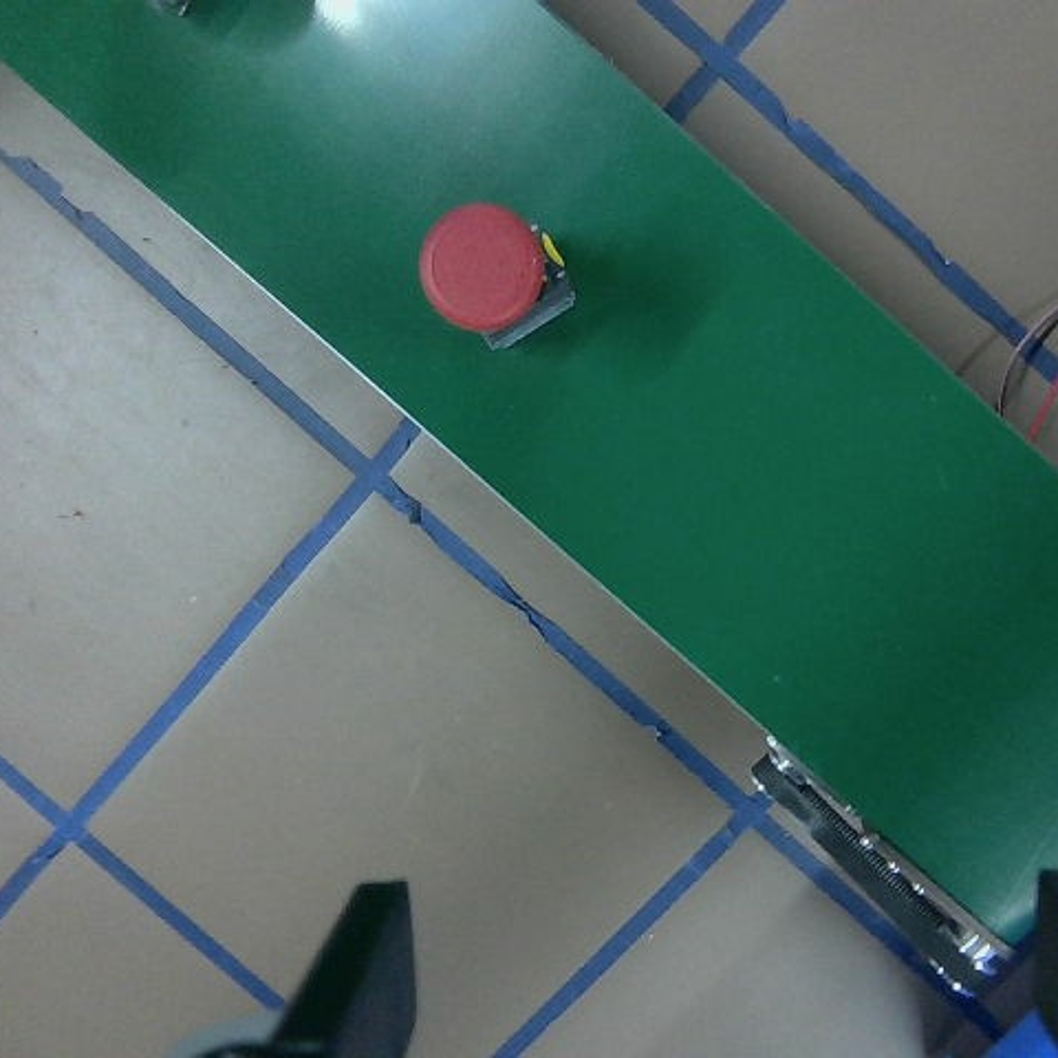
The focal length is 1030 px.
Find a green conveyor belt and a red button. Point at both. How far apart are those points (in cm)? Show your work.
Green conveyor belt: pixel (728, 435), depth ~ 39.1 cm
Red button: pixel (483, 254), depth ~ 32.5 cm
Gap in the image plane ~ 9.8 cm
Depth gap = 39.1 - 32.5 = 6.6 cm
Straight-line distance = sqrt(gap in the image plane**2 + depth gap**2) = sqrt(9.8**2 + 6.6**2) = 11.8 cm
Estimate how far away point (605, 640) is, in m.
0.479
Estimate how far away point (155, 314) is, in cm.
47.2
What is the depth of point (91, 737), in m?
0.505
